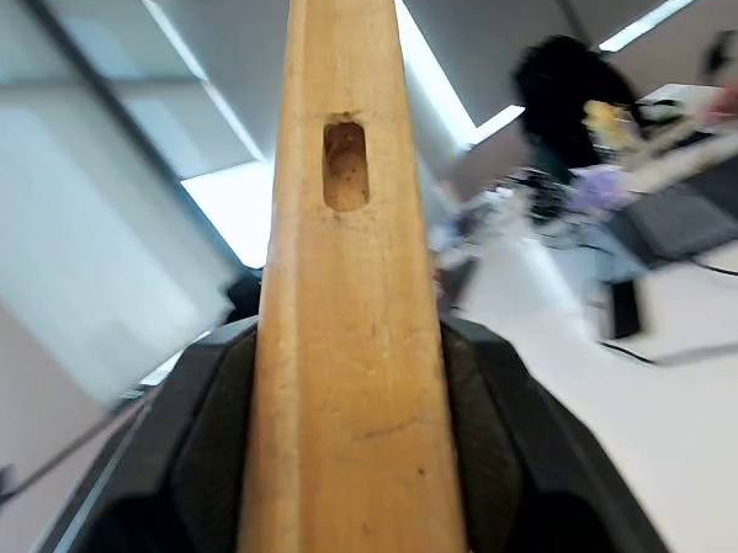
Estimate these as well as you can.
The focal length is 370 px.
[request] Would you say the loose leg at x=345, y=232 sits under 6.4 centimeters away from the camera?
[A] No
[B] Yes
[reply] A
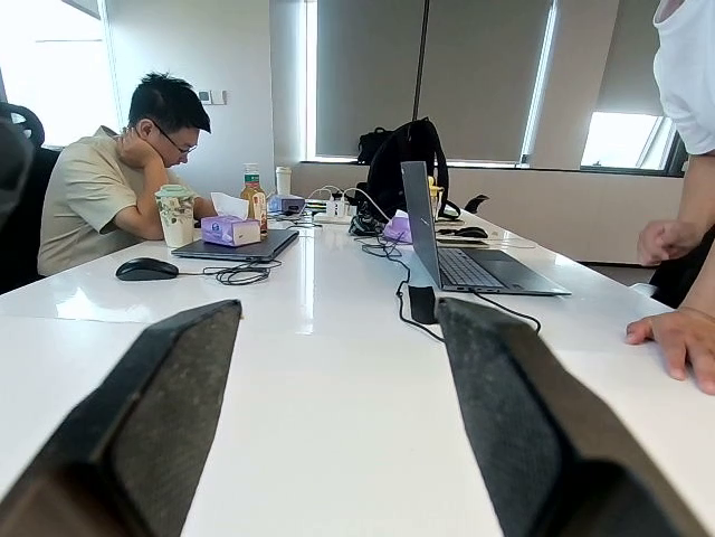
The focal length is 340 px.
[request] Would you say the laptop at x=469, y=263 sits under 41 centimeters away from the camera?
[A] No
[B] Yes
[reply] A
